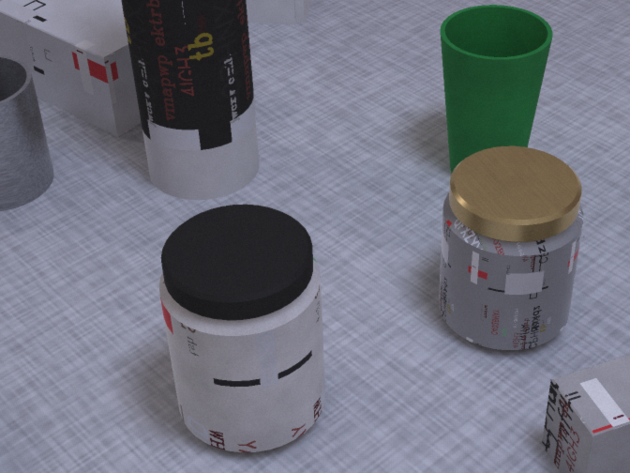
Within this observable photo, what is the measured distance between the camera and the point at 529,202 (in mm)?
571

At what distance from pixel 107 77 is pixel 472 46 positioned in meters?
0.250

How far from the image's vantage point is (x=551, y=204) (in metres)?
0.569

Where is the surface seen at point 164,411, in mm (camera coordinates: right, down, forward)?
(-81, 94, 596)

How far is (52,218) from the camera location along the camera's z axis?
28.75 inches

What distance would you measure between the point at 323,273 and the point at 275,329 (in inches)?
6.50

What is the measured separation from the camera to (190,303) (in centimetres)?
51.1

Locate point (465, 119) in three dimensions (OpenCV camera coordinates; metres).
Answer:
(0.096, -0.074, 0.704)

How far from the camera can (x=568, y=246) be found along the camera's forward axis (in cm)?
57.8

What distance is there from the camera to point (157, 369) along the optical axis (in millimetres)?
620

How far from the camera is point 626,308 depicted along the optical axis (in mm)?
644

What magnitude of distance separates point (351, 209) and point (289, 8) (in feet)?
0.842

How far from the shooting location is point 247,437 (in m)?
0.557

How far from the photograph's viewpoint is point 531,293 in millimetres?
586

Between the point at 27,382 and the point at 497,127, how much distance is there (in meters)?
0.323

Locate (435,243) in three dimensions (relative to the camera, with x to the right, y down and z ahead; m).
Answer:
(0.076, 0.004, 0.696)

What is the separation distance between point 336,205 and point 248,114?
8.2 centimetres

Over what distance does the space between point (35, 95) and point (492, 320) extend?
0.334 meters
